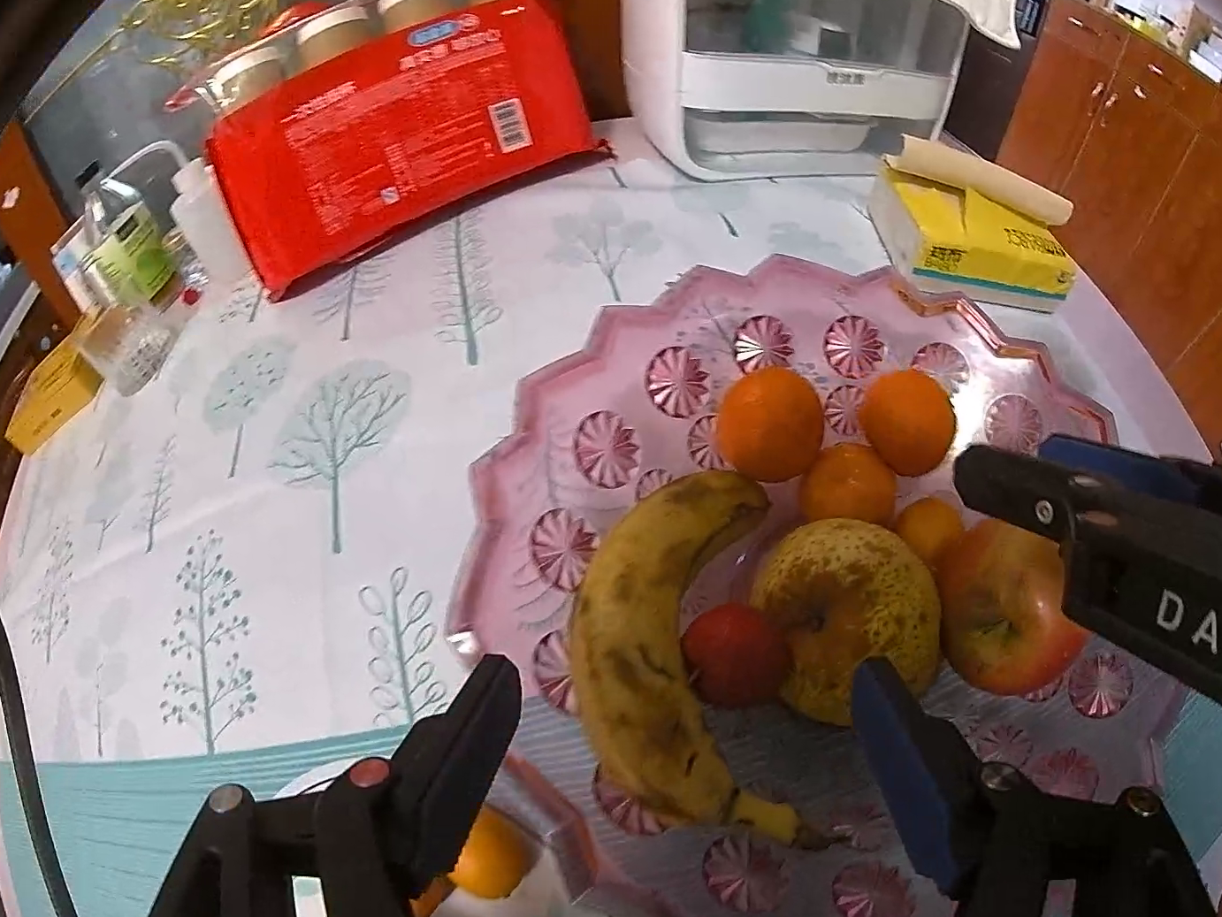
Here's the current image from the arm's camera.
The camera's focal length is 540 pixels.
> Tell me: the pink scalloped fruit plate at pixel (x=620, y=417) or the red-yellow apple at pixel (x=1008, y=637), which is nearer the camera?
Looks like the red-yellow apple.
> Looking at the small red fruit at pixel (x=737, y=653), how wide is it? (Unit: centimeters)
About 3.0 cm, judging by the image.
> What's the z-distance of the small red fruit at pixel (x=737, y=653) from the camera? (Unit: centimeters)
15.6 cm, roughly.
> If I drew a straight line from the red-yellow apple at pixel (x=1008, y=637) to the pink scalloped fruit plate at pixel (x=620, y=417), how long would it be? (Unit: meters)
0.161 m or so.
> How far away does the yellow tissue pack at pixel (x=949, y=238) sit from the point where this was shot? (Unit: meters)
It's roughly 0.273 m from the lens.
